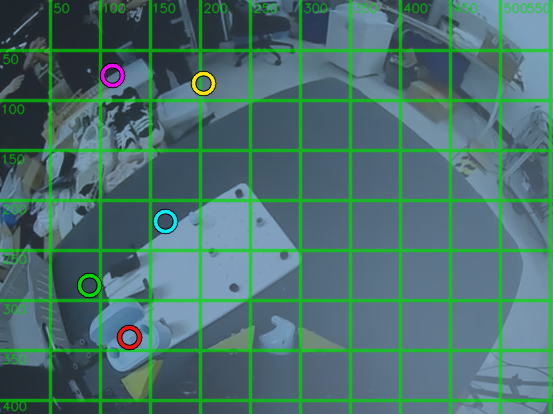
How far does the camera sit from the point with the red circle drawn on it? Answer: That's 11.6 cm.
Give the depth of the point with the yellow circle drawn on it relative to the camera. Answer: About 196.2 cm.
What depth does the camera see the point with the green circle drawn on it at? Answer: Estimated at 30.7 cm.
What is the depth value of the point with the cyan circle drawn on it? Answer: Roughly 35.8 cm.
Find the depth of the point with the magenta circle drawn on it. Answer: Depth: 122.7 cm.
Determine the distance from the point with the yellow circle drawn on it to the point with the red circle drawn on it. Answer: Estimated: 233.3 cm.
